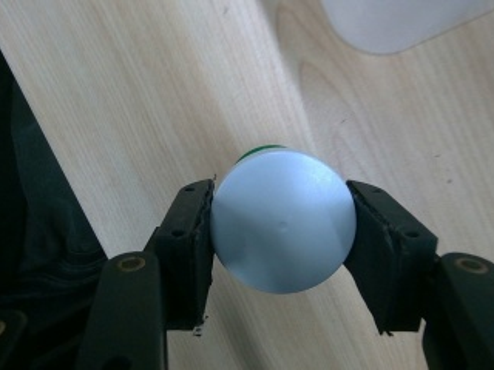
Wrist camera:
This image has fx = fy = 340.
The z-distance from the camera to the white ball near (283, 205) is 3.4 inches.
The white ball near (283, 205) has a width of 1.5 inches.
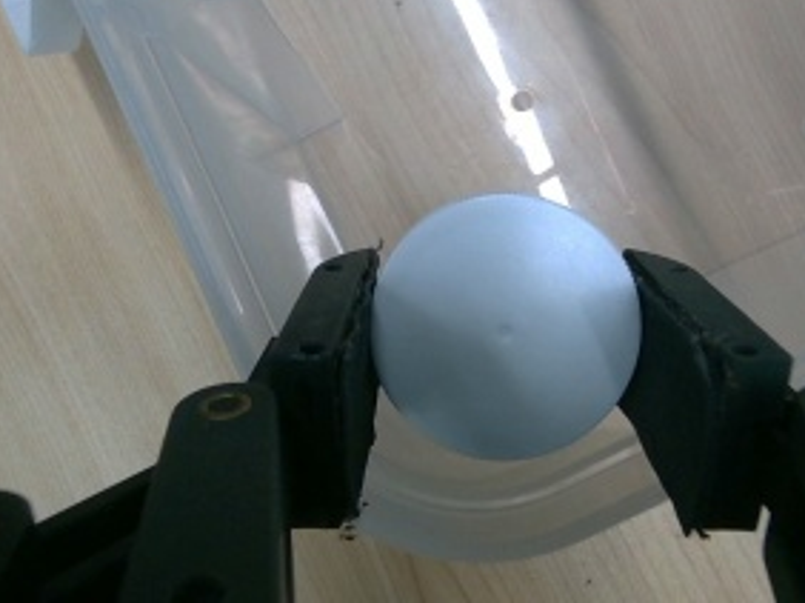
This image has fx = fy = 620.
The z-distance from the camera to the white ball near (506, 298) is 3.4 inches.
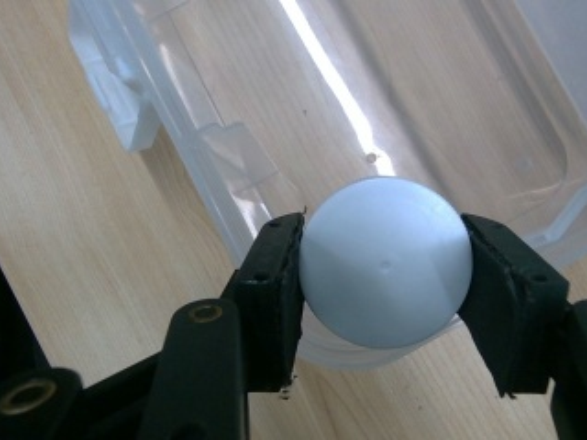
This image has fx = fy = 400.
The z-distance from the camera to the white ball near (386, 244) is 3.4 inches.
